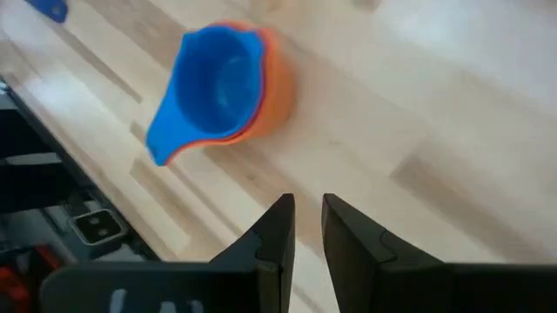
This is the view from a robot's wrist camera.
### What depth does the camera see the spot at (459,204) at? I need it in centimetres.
19.1 centimetres

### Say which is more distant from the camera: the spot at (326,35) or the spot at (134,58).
the spot at (134,58)

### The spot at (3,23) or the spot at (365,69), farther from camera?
the spot at (3,23)

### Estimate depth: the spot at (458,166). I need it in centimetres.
18.8 centimetres

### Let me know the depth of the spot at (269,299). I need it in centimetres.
4.8 centimetres

